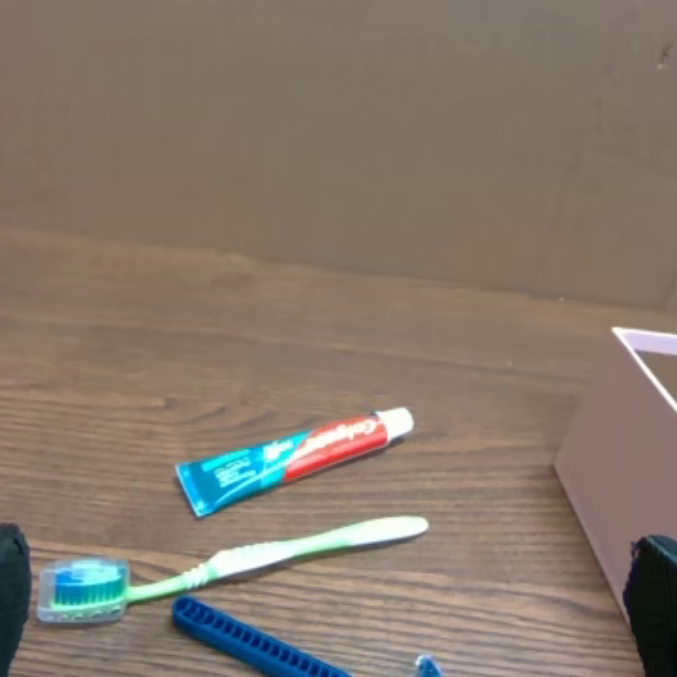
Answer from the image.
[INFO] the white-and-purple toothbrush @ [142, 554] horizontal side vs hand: not in frame
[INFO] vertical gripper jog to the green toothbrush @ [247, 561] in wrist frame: down: 147 mm
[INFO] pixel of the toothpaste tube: [290, 457]
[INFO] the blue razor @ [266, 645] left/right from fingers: left: 27 mm
